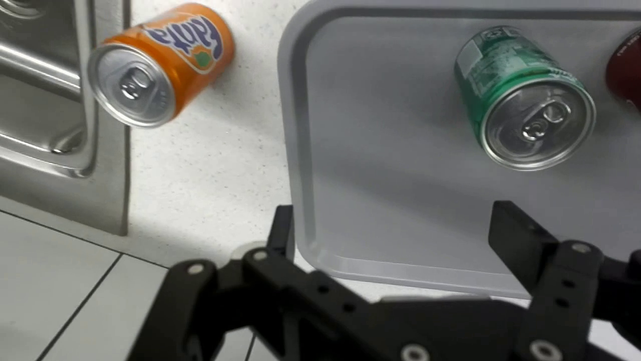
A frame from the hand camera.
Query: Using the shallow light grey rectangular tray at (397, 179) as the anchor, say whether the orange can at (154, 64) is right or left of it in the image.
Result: left
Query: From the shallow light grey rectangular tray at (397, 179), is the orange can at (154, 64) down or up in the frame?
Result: up
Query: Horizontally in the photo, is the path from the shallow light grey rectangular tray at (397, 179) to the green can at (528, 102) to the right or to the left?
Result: right
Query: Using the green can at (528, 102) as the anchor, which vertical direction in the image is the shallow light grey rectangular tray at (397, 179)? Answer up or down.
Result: down
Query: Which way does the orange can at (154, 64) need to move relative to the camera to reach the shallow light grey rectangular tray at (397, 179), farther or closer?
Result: farther
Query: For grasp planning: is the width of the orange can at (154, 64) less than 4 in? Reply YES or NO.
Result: YES
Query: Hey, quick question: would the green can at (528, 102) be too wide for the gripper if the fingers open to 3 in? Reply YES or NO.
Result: NO
